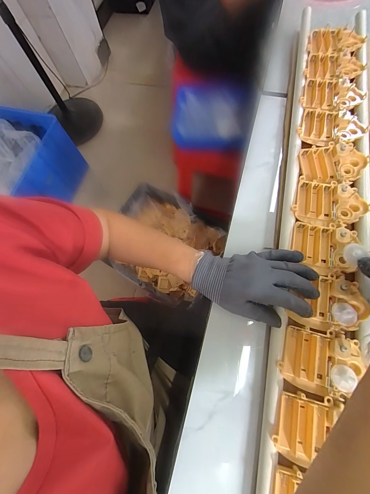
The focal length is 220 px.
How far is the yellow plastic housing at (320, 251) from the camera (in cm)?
30.8
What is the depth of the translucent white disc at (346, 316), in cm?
27.8
